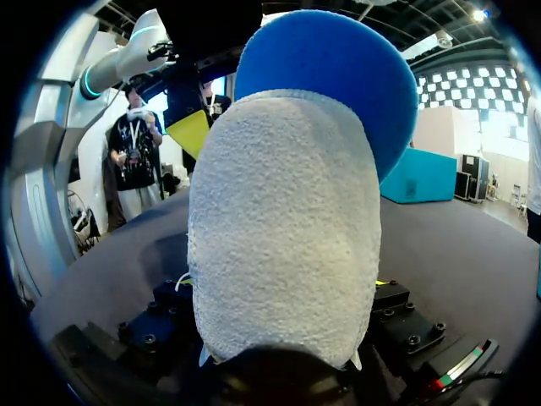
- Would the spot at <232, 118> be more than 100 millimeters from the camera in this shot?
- no
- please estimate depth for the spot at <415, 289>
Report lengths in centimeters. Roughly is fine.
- 12 centimeters
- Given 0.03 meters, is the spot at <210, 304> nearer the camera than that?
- no
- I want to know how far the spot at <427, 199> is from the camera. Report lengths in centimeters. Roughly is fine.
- 38 centimeters
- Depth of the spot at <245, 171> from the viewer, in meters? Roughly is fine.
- 0.05 meters
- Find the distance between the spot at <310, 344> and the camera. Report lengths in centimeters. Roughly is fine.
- 4 centimeters
